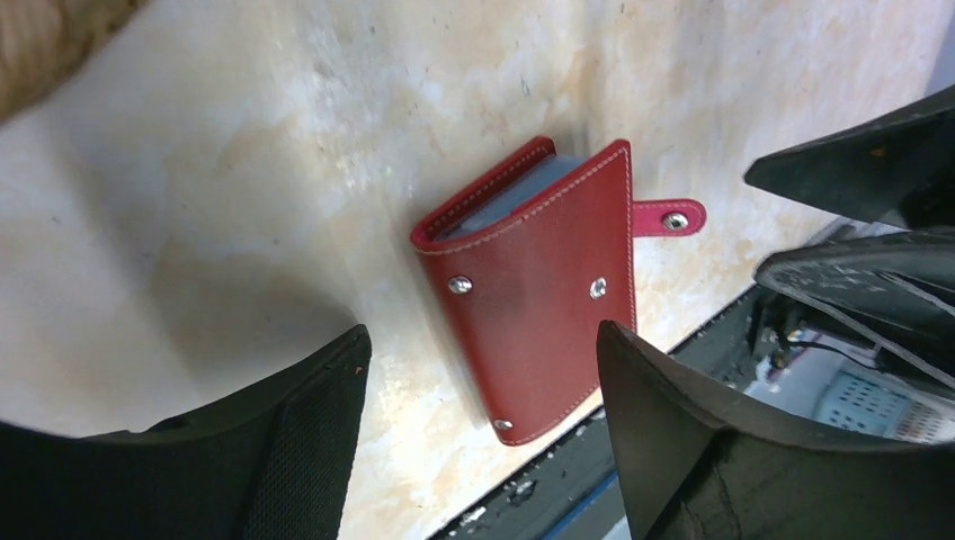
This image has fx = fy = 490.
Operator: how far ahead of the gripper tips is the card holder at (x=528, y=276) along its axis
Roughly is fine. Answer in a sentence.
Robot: The forward distance from the fingertips along the gripper's axis to the card holder at (x=528, y=276) is 2 cm.
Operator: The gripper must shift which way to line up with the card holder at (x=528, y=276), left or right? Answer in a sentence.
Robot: To grasp the card holder at (x=528, y=276), the jaws have to slide right.
